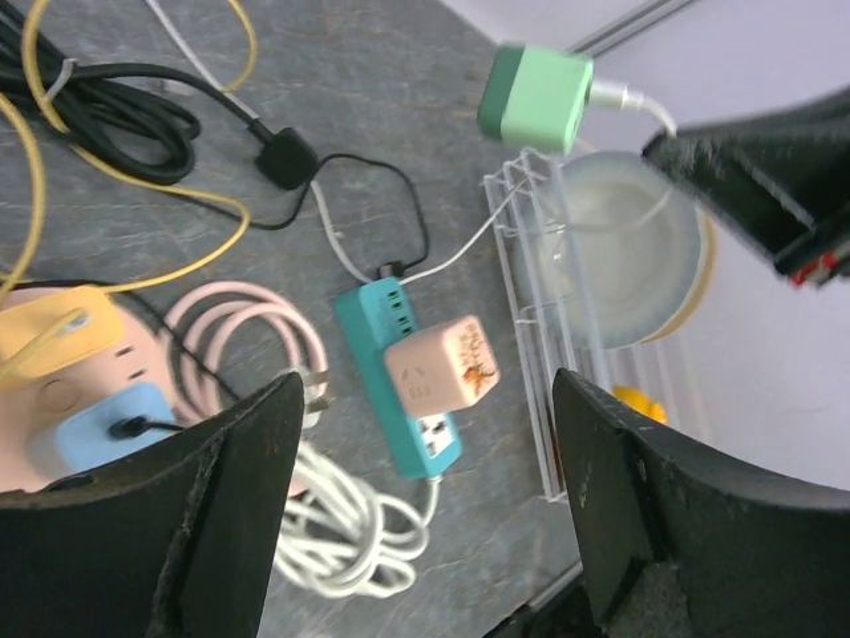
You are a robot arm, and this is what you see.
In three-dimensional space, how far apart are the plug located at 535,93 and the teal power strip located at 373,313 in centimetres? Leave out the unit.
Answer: 20.4
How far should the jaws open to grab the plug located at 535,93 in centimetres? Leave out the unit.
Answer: 4.6
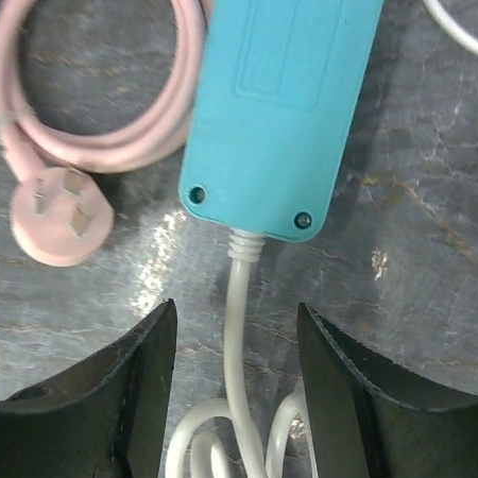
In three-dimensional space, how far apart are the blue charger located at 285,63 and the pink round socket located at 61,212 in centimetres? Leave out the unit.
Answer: 9.6
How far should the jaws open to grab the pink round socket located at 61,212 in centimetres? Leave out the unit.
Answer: 3.6
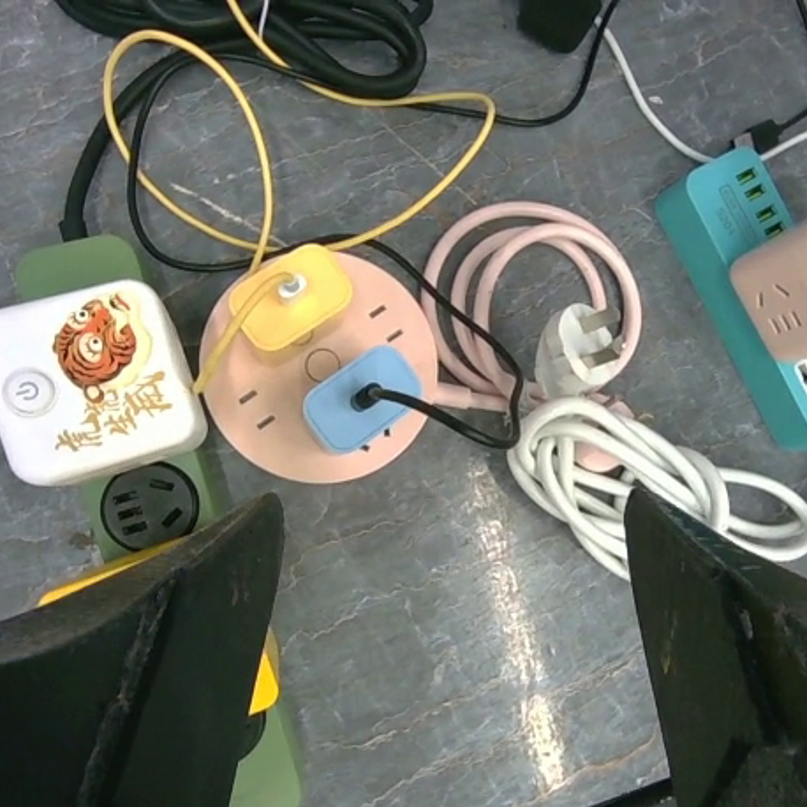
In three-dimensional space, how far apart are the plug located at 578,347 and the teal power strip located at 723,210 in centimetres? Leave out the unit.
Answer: 13.2
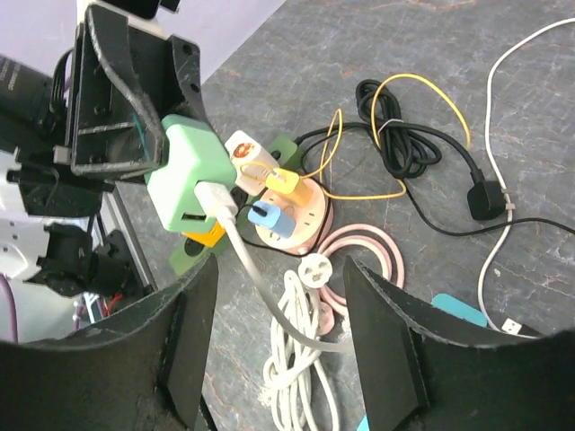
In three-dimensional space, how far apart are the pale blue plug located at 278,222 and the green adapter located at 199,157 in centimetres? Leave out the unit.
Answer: 26.2
